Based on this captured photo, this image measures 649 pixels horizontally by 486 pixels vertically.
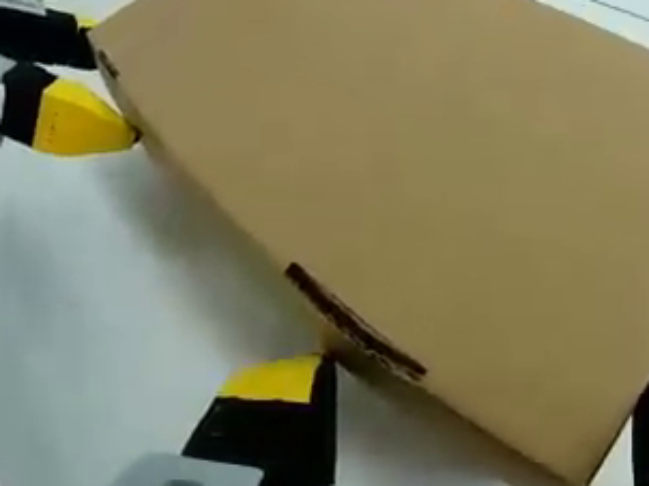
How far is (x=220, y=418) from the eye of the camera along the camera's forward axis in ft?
0.307

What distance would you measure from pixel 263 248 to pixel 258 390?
0.035 metres

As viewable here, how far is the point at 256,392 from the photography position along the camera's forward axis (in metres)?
0.103

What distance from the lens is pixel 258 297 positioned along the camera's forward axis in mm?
213

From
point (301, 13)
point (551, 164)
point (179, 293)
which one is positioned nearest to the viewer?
point (551, 164)

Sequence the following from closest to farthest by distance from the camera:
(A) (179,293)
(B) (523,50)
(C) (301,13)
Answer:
1. (B) (523,50)
2. (C) (301,13)
3. (A) (179,293)

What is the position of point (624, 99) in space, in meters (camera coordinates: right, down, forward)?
(0.090, -0.043, 0.111)

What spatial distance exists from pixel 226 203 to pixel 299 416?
6.0 centimetres

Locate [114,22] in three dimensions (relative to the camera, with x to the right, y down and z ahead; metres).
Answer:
(-0.121, -0.105, 0.203)

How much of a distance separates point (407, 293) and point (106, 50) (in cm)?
18.5

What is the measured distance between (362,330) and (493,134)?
64 mm

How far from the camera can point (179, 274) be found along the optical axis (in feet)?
0.751

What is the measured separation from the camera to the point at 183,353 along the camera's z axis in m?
0.205

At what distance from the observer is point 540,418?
0.078 meters

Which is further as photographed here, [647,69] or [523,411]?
[647,69]

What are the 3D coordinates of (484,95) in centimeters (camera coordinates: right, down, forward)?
(4.7, -4.4, 12.4)

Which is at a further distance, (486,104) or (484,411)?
(486,104)

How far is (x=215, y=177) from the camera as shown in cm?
13.1

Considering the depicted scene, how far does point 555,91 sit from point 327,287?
0.293 feet

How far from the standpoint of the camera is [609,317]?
84 millimetres

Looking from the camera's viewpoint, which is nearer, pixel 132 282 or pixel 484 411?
pixel 484 411

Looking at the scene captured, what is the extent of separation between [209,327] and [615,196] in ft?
0.587

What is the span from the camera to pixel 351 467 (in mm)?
164
